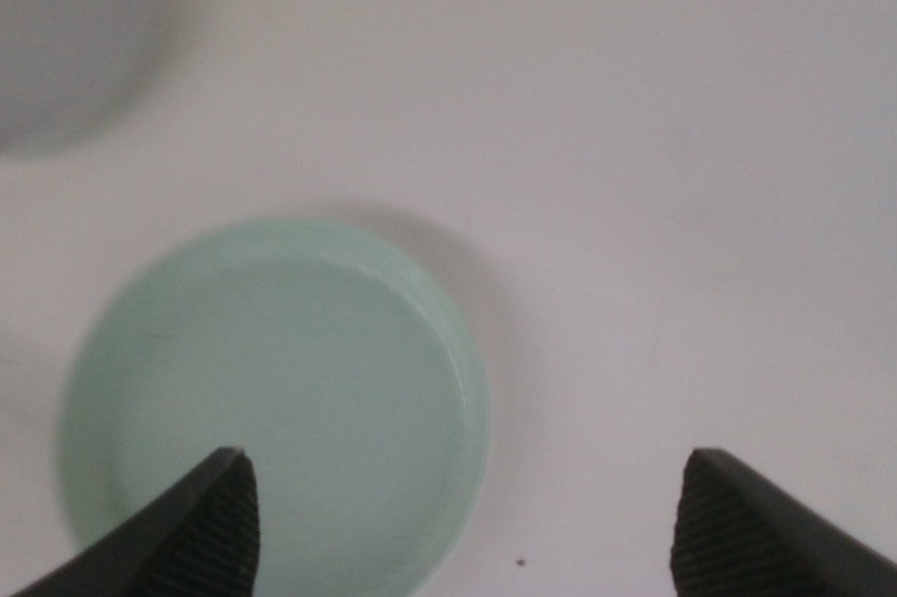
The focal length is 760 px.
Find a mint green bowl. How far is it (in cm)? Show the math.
Position in the image: (282, 348)
Edge pixels: (86, 344), (482, 471)
Span in pixels = √((482 − 86)² + (471 − 344)²) = 416 px
Actual span ≈ 18.7 cm
Distance = focal length × actual span ÷ span in pixels = 760 × 18.7 ÷ 416 = 34.2 cm
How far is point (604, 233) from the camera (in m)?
0.35
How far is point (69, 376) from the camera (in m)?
0.34
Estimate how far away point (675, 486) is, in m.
0.32
